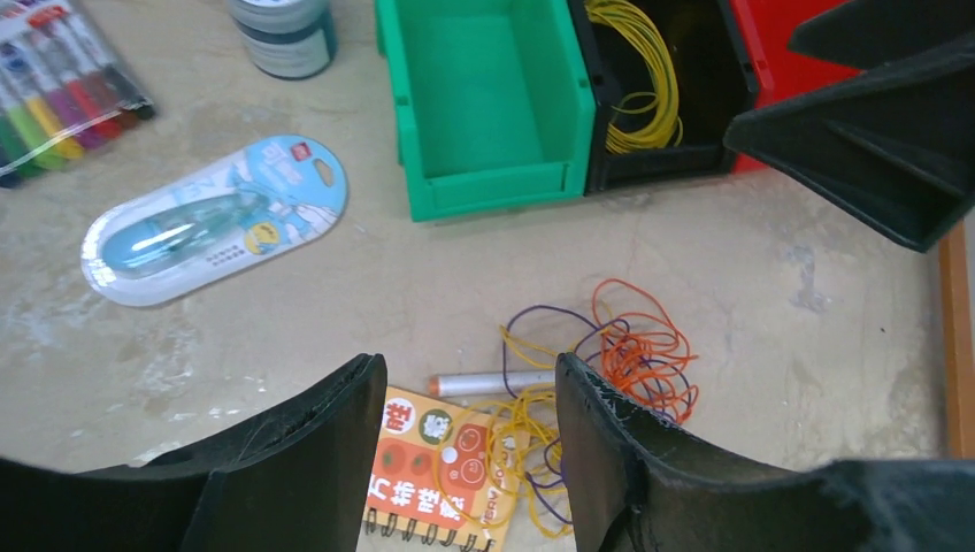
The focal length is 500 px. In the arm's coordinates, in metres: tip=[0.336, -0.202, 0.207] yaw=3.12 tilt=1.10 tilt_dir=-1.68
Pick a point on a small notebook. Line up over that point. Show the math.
Small notebook: at (407, 508)
Going straight down, the gripper lands at: (434, 390)
Error right in the picture ≈ -0.014 m
Error up in the picture ≈ -0.071 m
Picture right, in the arm's axes = (cos(yaw), sin(yaw)) = (cos(3.12), sin(3.12)) = (-1.000, 0.022)
Picture up, in the arm's axes = (-sin(yaw), cos(yaw)) = (-0.022, -1.000)
Move = error right × picture right + error up × picture up = -0.014 × (-1.000, 0.022) + (-0.071) × (-0.022, -1.000) = (0.016, 0.071) m
Target = tip + move = (0.336, -0.202) + (0.016, 0.071) = (0.352, -0.131) m
Length of the move = √(0.016² + 0.071²) = 0.073 m
Already lined up (within 0.02 m)? 0.073 ≥ 0.02, so no
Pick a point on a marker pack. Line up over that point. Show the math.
Marker pack: at (73, 98)
Going straight down, the gripper lands at: (434, 390)
Error right in the picture ≈ -0.239 m
Error up in the picture ≈ 0.180 m
Picture right, in the arm's axes = (cos(yaw), sin(yaw)) = (cos(3.12), sin(3.12)) = (-1.000, 0.022)
Picture up, in the arm's axes = (-sin(yaw), cos(yaw)) = (-0.022, -1.000)
Move = error right × picture right + error up × picture up = -0.239 × (-1.000, 0.022) + 0.180 × (-0.022, -1.000) = (0.235, -0.185) m
Target = tip + move = (0.336, -0.202) + (0.235, -0.185) = (0.571, -0.387) m
Length of the move = √(0.235² + (-0.185)²) = 0.299 m
Already lined up (within 0.02 m)? 0.299 ≥ 0.02, so no
